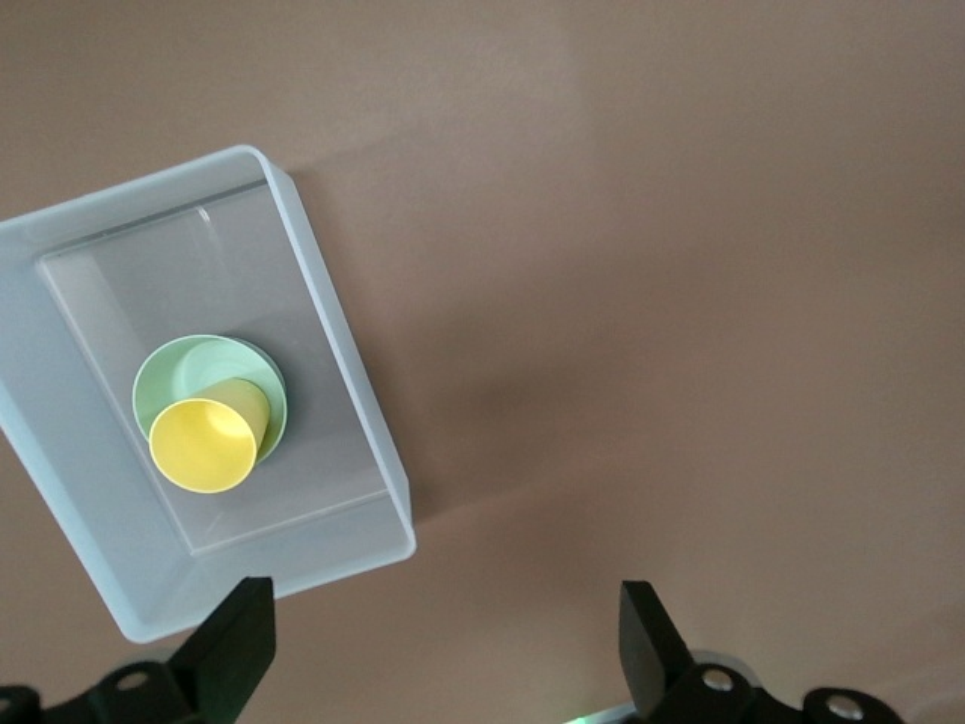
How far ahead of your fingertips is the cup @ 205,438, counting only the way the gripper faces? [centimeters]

Approximately 31.7 centimeters.

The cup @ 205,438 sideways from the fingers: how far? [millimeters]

Left by 224 millimeters.

